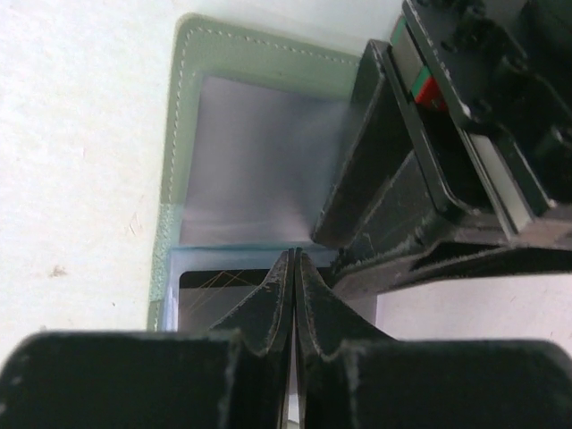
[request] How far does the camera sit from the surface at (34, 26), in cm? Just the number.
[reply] 10.4
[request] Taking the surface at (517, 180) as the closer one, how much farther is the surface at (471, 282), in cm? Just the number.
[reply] 15.4
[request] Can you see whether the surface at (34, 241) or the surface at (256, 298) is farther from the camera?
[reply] surface at (34, 241)
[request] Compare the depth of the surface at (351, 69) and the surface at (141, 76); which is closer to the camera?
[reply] surface at (141, 76)
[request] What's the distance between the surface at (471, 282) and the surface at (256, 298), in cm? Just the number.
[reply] 16.7
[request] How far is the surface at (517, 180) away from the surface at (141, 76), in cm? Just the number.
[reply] 10.6
